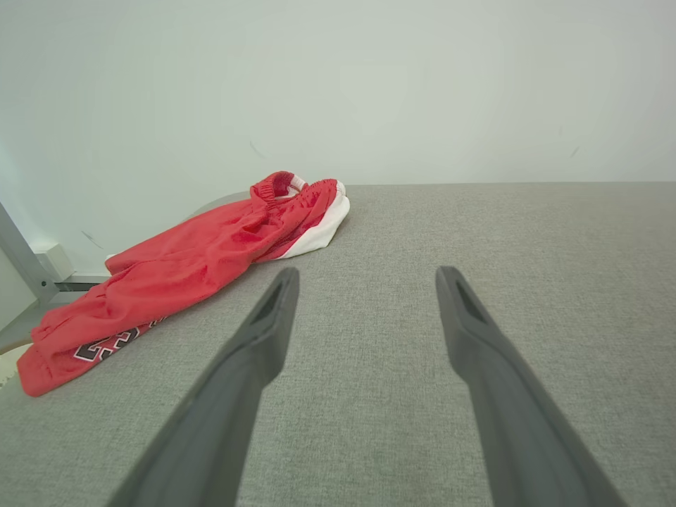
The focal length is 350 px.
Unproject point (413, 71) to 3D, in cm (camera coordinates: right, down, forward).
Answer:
(12.2, -29.6, 55.6)

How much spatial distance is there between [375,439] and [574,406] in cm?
11.5

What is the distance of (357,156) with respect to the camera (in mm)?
636

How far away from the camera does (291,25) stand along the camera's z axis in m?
0.553

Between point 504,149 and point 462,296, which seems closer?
point 462,296

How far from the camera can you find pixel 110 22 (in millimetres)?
587

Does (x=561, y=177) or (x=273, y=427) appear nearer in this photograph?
(x=273, y=427)

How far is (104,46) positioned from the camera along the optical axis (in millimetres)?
606

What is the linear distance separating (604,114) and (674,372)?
1.721 ft

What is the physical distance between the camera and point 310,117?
615 mm

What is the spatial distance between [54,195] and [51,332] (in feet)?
2.137

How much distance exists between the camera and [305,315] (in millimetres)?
262

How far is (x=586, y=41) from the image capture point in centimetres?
49.6

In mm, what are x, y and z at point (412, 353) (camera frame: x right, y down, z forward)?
(49, 66, 223)

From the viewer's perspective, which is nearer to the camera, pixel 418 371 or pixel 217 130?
pixel 418 371

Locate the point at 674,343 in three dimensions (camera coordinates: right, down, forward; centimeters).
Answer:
(22.0, 5.9, 20.0)

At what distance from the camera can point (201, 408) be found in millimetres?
64

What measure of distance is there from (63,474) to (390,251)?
0.903 ft

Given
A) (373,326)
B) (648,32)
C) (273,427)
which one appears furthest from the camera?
(648,32)

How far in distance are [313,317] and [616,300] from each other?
225 mm

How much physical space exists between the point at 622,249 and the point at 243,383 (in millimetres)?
342

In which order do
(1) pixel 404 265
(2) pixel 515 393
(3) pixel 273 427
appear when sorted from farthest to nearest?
1. (1) pixel 404 265
2. (3) pixel 273 427
3. (2) pixel 515 393

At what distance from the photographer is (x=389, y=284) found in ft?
0.914
